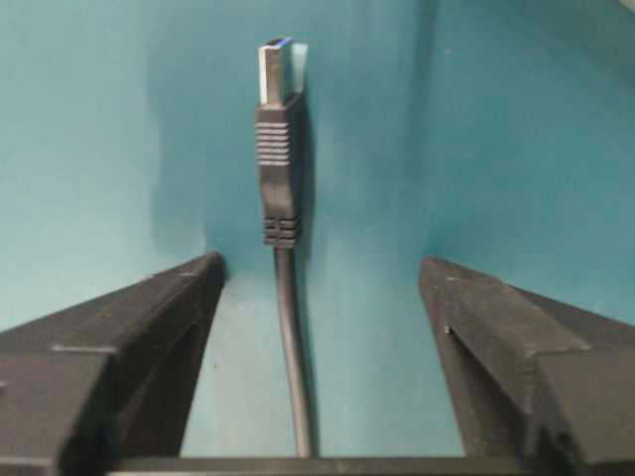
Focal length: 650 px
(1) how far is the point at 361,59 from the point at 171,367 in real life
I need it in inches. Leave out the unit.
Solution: 3.1
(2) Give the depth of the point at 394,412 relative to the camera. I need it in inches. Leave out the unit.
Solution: 7.1
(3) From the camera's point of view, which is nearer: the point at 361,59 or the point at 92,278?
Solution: point at 361,59
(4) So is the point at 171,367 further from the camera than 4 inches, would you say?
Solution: Yes
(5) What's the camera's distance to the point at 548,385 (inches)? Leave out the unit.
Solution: 3.4
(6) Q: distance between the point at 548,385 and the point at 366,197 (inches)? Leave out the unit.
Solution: 3.1
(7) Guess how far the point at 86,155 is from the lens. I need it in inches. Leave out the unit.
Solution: 6.1
